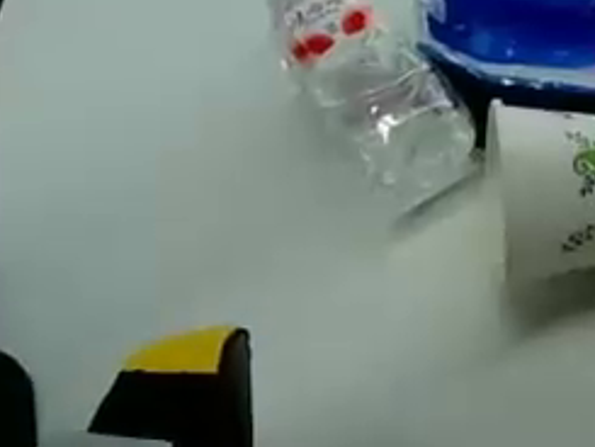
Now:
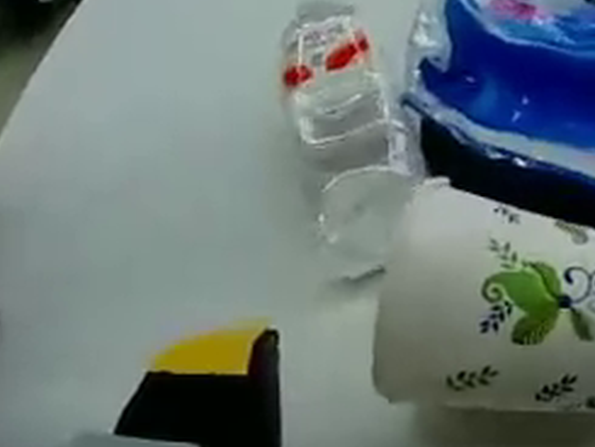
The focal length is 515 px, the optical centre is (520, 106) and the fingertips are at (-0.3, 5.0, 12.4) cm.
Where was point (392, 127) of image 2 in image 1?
[427, 72]
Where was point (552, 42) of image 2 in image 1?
out of view
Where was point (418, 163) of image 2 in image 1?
[456, 98]
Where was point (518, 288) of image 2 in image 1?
out of view
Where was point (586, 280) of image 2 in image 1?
out of view
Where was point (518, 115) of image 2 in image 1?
[511, 50]
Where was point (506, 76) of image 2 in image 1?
[492, 21]
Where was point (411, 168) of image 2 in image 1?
[453, 102]
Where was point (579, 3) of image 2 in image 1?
out of view
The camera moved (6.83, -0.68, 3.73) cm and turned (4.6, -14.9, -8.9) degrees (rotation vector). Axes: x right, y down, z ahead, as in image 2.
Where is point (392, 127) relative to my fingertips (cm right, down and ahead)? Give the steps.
Match in image 1: (427, 72)
Lens distortion: small
Without the rotation = (427, 72) rotated by (-4.6, 14.9, 8.9) degrees = (565, 110)
Shift in x = 565 - 392 = 173 px
Pixels from centre = 565 - 520 = 45 px
Depth = (focal length * move right - pixels from centre * move ahead) / shift = (515 * 6.83 - 45 * 3.73) / 173 = (3517.45 - 167.85) / 173 = 3349.6 / 173 = 19.4 cm
Right of the camera = (x - centre x) * depth / focal length = (392 - 520) * 19.4 / 515 = -4.8 cm
Down from the camera = (y - centre y) * depth / focal length = (127 - 106) * 19.4 / 515 = 0.8 cm
Offset = (right, down, depth) - fingertips = (-4.8, 0.8, 19.4) - (-0.3, 5.0, 12.4) = (-4.5, -4.2, 7.0) cm
Would the fingertips close on that exact spot? no
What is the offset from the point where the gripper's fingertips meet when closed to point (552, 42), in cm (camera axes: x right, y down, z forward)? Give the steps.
Match in image 1: out of view, so can't triangulate
Estimated depth ≈ 22.3 cm
Right of the camera = (x - centre x) * depth / focal length = (552 - 520) * 22.3 / 515 = 1.4 cm
Down from the camera = (y - centre y) * depth / focal length = (42 - 106) * 22.3 / 515 = -2.8 cm
Offset = (right, down, depth) - fingertips = (1.4, -2.8, 22.3) - (-0.3, 5.0, 12.4) = (1.7, -7.8, 9.9) cm
Would the fingertips close on that exact spot? no
